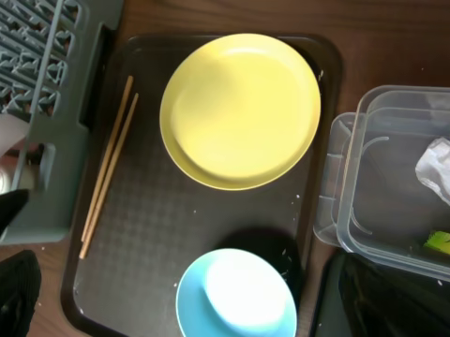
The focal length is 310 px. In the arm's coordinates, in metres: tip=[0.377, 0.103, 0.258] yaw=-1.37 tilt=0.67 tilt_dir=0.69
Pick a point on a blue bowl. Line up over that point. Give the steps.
Blue bowl: pixel (202, 323)
Spot straight below the gripper: (271, 232)
Offset right in the picture ≈ -0.075 m
Offset up in the picture ≈ -0.100 m
Picture right, in the arm's axes = (cos(yaw), sin(yaw)) = (cos(-1.37), sin(-1.37)) = (0.199, -0.980)
Picture up, in the arm's axes = (-sin(yaw), cos(yaw)) = (0.980, 0.199)
Move = offset right × picture right + offset up × picture up = -0.075 × (0.199, -0.980) + (-0.100) × (0.980, 0.199) = (-0.113, 0.054) m
New position = tip + move = (0.377, 0.103) + (-0.113, 0.054) = (0.264, 0.157) m
Length of the move = √((-0.113)² + 0.054²) = 0.125 m
Already lined up (within 0.02 m)? 0.125 ≥ 0.02, so no
